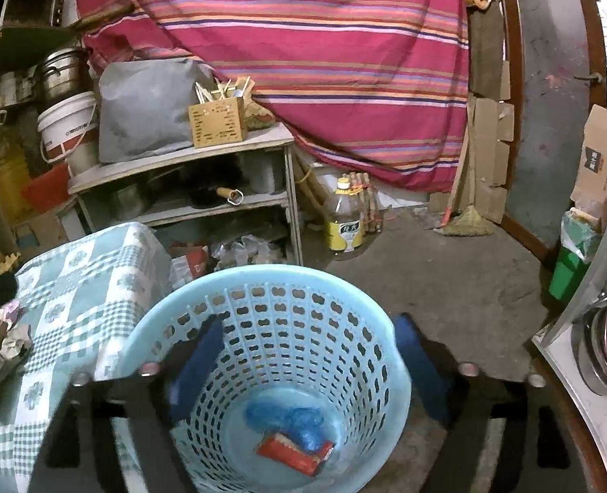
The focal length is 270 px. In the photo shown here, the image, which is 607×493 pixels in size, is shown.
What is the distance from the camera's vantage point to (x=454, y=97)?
1.020 m

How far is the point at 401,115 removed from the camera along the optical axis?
3.372 ft

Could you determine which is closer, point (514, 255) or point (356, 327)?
point (356, 327)

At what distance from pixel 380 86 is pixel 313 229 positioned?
0.716 m

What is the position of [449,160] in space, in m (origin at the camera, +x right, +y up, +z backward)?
(0.783, 0.461, -1.218)

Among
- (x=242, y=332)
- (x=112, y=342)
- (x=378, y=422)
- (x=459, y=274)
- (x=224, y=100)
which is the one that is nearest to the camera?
(x=378, y=422)

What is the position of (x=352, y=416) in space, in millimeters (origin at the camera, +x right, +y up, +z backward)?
(59, -210, -274)

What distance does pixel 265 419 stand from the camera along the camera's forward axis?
1.073 feet

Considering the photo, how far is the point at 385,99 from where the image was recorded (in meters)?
0.978

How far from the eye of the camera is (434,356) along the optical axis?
0.266 feet

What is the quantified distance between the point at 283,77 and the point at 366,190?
58.1 cm

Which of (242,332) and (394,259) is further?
(394,259)

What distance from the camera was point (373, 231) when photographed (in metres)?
1.277

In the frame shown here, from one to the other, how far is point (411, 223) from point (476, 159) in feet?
1.795

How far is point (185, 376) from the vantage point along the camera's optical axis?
78 millimetres

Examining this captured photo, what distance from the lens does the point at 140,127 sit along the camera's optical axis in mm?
662

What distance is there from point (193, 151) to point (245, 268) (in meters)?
0.532

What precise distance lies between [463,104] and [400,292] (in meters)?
1.041

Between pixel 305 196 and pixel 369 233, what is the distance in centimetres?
39.4

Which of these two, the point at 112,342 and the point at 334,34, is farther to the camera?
the point at 334,34

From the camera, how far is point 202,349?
0.094m

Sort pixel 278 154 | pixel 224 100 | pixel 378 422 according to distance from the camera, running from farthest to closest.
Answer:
pixel 278 154 > pixel 224 100 > pixel 378 422

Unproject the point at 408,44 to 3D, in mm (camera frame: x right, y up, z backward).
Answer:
(457, 885, -836)
